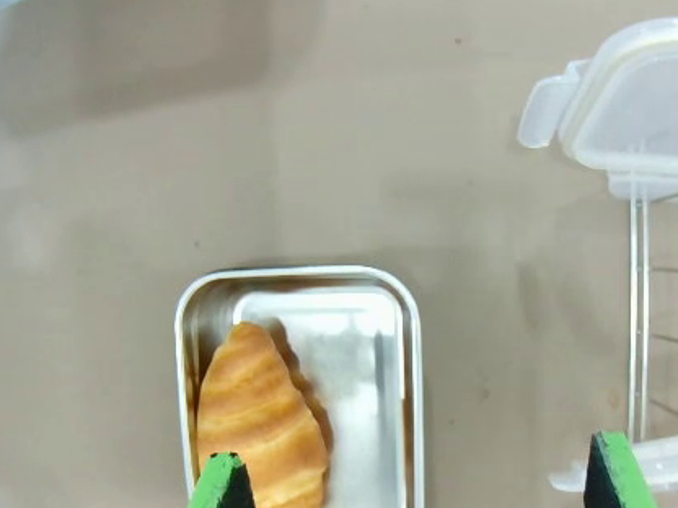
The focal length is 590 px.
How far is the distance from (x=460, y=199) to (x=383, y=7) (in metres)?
0.128

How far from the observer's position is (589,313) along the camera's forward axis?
0.320m

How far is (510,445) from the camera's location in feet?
1.071

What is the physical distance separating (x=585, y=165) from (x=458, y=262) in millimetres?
91

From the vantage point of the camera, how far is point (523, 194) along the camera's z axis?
1.075ft

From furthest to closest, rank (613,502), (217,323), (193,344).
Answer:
(217,323)
(193,344)
(613,502)

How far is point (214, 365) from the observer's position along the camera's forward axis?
1.015 ft

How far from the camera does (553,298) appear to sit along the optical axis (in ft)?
1.063

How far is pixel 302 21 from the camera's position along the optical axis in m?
0.351

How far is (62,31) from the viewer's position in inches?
15.03

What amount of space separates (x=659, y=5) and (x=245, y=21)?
0.260 m

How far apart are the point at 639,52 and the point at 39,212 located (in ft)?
1.221

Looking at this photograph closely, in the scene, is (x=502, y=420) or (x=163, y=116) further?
(x=163, y=116)

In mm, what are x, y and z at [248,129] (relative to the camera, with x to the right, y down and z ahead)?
(-56, -76, 356)

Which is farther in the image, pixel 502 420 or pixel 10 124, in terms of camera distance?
pixel 10 124

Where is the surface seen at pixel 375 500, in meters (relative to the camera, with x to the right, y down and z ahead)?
(0.020, 0.149, 0.338)

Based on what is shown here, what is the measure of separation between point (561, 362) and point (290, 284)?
0.163 meters

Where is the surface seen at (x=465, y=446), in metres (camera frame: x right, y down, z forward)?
(0.073, 0.113, 0.331)

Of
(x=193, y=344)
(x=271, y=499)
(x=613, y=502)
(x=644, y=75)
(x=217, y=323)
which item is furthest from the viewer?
(x=217, y=323)

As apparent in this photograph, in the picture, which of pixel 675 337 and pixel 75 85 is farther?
pixel 75 85

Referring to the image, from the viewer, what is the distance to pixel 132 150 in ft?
1.210

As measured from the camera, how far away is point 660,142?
26.7 cm

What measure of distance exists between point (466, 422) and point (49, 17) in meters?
0.406
